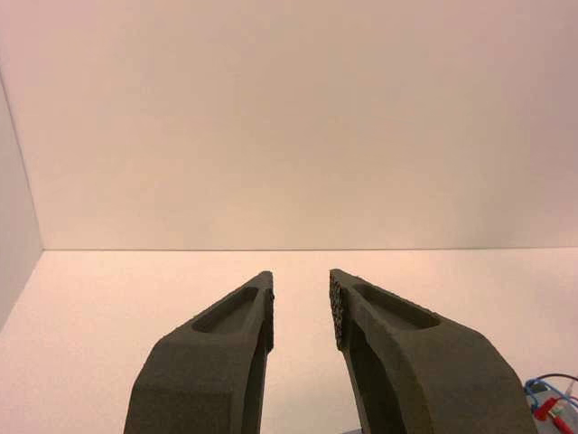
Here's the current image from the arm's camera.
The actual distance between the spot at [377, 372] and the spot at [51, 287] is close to 63cm.
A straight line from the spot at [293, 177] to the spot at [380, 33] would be 25cm long.
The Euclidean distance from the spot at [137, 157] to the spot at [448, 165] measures 52cm.
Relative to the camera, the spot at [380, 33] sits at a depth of 55cm.
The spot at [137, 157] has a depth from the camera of 60cm.
